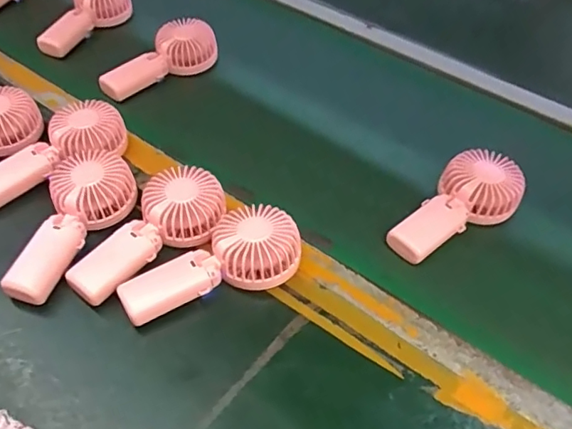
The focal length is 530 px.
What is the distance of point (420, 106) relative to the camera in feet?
2.50

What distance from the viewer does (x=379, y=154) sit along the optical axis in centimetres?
77.5

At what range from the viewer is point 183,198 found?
1.774 ft

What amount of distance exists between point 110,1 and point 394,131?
0.47m

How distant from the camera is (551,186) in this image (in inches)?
29.44

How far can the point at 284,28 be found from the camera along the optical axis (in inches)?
29.91

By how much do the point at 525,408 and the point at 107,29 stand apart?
2.455ft

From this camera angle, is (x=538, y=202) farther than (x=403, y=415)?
Yes

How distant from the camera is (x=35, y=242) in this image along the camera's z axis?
501 mm

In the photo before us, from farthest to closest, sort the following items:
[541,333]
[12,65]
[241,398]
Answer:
[12,65]
[541,333]
[241,398]

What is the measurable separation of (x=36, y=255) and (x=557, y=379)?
1.798 ft

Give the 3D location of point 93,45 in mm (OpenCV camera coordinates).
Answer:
(-296, -260, 815)

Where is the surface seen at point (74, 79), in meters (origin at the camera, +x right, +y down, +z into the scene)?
(-0.342, -0.218, 0.851)

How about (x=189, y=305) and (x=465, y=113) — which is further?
(x=465, y=113)

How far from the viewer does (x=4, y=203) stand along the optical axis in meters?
0.55

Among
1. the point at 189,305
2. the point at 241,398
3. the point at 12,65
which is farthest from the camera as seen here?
the point at 12,65

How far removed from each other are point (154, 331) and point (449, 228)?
0.33 meters

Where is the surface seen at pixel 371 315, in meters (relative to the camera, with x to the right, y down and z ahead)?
(0.082, 0.098, 0.521)

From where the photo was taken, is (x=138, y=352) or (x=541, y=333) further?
(x=541, y=333)

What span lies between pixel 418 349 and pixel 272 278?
15.0 centimetres

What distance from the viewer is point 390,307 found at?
53.1cm

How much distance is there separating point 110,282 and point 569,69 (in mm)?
1636

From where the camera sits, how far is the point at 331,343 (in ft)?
1.62
